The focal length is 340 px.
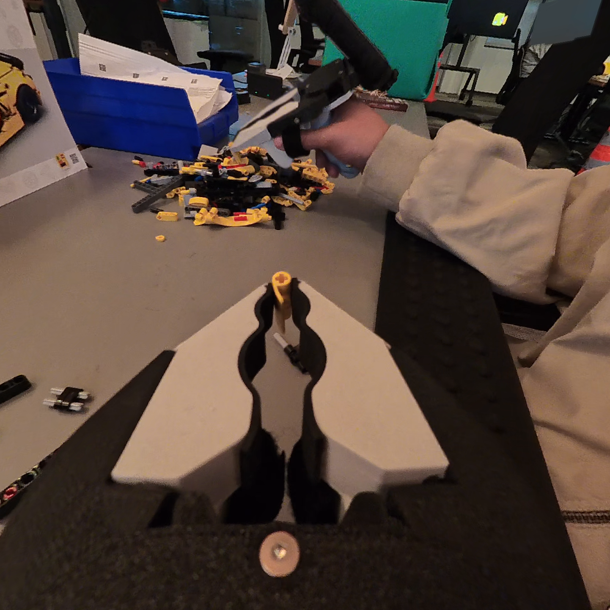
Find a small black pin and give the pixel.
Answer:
[292,353]

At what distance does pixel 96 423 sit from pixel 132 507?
0.91 inches

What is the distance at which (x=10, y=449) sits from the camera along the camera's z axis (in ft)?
0.576

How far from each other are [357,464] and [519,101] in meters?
1.520

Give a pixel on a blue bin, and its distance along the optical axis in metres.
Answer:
(127, 113), 0.517 metres

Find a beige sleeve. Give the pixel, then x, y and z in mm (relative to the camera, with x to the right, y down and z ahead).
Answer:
[474,196], at (162, -103, 342)

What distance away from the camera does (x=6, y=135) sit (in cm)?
37.9

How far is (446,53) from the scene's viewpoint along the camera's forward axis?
17.172ft

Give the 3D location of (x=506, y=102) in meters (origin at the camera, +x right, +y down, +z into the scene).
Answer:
(2.259, -2.281, 4.091)

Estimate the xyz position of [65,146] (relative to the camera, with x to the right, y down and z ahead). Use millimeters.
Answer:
(-329, -215, 457)

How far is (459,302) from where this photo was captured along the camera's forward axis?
0.979ft

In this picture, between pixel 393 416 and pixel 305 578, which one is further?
pixel 393 416

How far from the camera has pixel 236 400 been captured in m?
0.078

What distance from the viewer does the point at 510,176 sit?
13.38 inches

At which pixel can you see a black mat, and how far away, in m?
[430,328], 0.266 m

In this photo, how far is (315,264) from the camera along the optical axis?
35.7 centimetres

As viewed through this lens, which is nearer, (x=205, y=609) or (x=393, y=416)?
(x=205, y=609)

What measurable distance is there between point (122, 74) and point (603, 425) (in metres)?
0.831

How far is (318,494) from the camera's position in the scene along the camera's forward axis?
177 mm

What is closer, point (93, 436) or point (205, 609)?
point (205, 609)

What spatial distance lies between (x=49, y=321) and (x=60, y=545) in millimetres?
257
